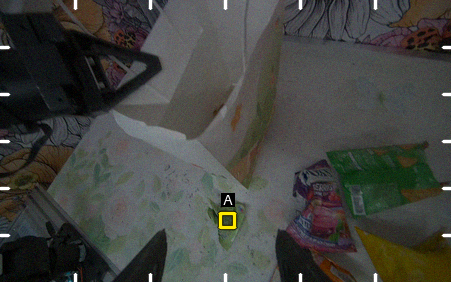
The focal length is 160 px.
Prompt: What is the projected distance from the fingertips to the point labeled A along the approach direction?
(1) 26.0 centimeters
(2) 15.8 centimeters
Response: (2) 15.8 centimeters

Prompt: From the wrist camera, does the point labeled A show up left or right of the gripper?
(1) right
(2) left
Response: (1) right

